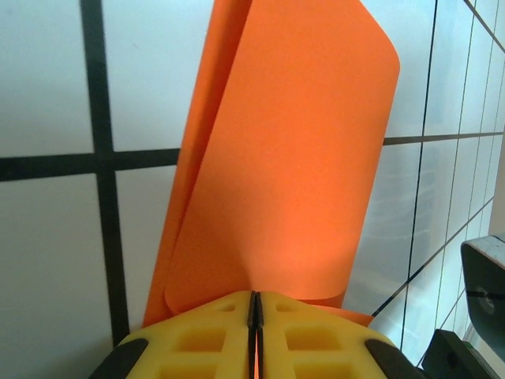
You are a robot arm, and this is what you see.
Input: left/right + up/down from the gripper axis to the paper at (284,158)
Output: Right by 0.9 centimeters, up by 3.8 centimeters.
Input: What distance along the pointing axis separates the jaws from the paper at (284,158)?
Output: 2.4 centimeters.
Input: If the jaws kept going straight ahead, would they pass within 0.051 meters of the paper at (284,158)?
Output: Yes.
